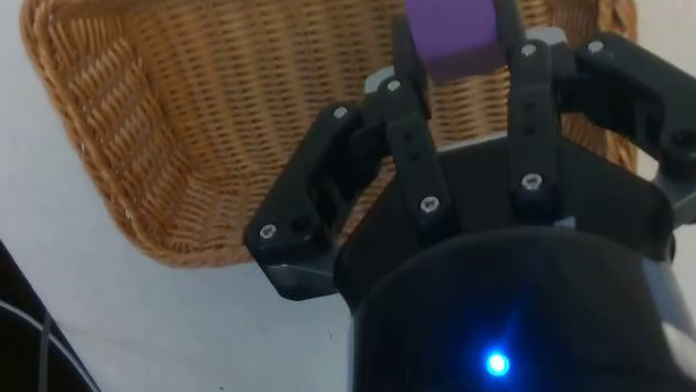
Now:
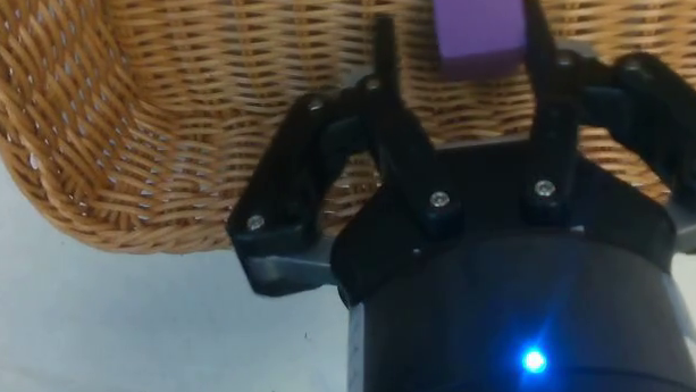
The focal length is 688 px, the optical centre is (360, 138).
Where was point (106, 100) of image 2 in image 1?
[170, 173]
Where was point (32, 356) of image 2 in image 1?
[143, 360]
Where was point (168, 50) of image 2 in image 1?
[206, 138]
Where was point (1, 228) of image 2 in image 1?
[116, 264]
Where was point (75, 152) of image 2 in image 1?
[152, 206]
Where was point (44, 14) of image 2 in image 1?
[129, 125]
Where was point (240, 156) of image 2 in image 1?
[255, 202]
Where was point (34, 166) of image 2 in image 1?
[128, 216]
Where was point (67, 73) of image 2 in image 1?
[145, 158]
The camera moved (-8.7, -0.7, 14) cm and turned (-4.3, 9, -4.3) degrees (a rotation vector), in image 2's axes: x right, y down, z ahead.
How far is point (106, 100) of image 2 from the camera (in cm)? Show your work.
Match in image 1: (170, 173)
Lens distortion: small
Without the rotation = (170, 173) rotated by (4.3, -9, 4.3) degrees = (47, 102)
Shift in x = 47 - 106 = -59 px
Pixels from centre = 47 - 360 = -313 px
Depth = (focal length × move right - pixels from centre × move ahead) / shift = (688 × (-8.7) - (-313) × 14) / (-59) = (-5985.6 - (-4382)) / (-59) = -1603.6 / (-59) = 27.2 cm
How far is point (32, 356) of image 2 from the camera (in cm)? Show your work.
Match in image 1: (143, 360)
Lens distortion: small
Without the rotation = (143, 360) rotated by (4.3, -9, 4.3) degrees = (8, 295)
Shift in y = 295 - 356 = -61 px
Pixels from centre = 295 - 138 = 157 px
Depth = (focal length × move down - pixels from centre × move ahead) / shift = (688 × (-0.7) - 157 × 14) / (-61) = (-481.6 - 2198) / (-61) = -2679.6 / (-61) = 43.9 cm
